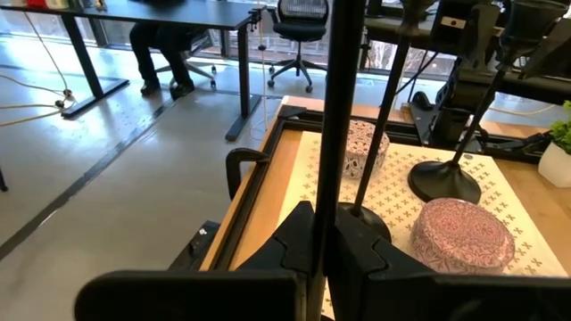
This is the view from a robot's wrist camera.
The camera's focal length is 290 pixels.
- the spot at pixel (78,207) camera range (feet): 5
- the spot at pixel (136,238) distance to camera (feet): 5
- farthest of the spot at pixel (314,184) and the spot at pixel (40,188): spot at pixel (40,188)
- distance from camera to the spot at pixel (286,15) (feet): 10
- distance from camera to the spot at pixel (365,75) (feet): 11
